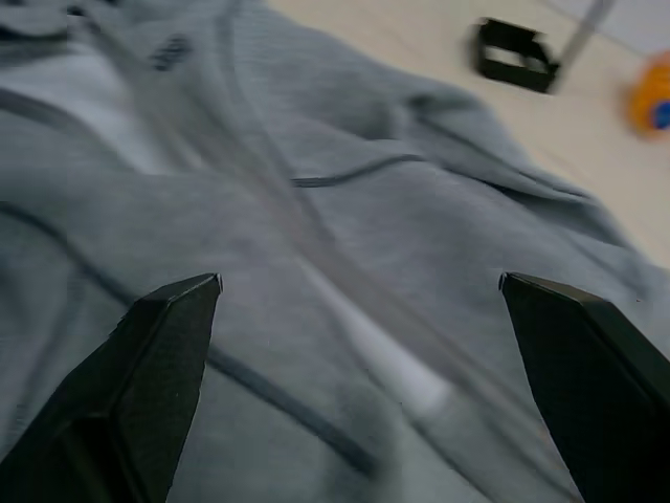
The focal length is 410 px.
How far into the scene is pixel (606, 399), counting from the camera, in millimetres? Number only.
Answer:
65
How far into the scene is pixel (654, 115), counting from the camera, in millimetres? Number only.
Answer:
372
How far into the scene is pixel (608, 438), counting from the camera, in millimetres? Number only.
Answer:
64
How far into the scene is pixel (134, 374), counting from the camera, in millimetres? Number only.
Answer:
61
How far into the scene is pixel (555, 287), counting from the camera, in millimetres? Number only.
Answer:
84
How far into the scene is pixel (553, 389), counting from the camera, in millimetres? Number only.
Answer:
78
